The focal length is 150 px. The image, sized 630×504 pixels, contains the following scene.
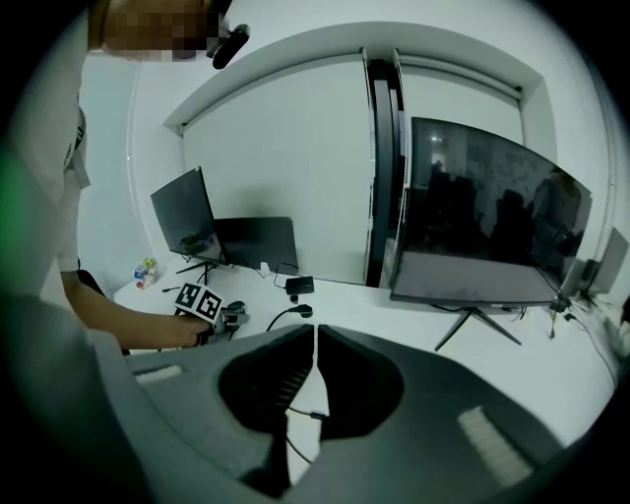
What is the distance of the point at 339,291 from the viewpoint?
0.515 metres

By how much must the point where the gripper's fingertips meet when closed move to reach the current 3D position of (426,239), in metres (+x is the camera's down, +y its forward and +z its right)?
(-0.076, 0.132, 0.214)

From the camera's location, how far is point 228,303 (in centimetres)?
47.3

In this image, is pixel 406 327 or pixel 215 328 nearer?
pixel 215 328

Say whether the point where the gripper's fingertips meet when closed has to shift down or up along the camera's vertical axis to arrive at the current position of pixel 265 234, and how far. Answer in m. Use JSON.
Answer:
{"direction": "up", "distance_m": 0.121}

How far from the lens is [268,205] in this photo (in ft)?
2.429

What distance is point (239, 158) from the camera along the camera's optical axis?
681 millimetres

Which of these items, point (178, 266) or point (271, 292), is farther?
point (178, 266)

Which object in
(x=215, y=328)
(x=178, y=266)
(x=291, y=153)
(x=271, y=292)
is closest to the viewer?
(x=215, y=328)

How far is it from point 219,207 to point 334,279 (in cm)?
86.1

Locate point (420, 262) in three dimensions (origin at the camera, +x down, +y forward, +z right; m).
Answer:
(0.021, 0.261, 0.211)

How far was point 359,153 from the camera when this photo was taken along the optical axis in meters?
0.524

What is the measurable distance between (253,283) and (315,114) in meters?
0.770

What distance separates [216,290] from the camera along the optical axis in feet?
1.771

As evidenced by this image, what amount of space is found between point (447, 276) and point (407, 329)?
186mm

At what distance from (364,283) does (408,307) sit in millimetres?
346

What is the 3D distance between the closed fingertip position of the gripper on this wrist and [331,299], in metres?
0.391

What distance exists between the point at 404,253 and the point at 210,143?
1165 millimetres

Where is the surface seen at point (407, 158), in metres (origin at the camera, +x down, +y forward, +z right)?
(-0.393, 0.507, 0.386)

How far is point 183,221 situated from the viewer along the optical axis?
1.695ft

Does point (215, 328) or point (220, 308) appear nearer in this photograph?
point (215, 328)

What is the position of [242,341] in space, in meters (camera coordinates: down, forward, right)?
(0.050, 0.071, -0.041)

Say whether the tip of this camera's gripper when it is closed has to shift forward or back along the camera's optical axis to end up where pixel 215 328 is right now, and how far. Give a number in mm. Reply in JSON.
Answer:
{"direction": "forward", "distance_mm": 174}

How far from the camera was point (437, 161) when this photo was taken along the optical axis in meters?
0.177

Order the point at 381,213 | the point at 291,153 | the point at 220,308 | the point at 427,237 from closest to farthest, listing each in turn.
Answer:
the point at 427,237 < the point at 220,308 < the point at 291,153 < the point at 381,213

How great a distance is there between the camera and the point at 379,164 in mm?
582

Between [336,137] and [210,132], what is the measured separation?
80.8 cm
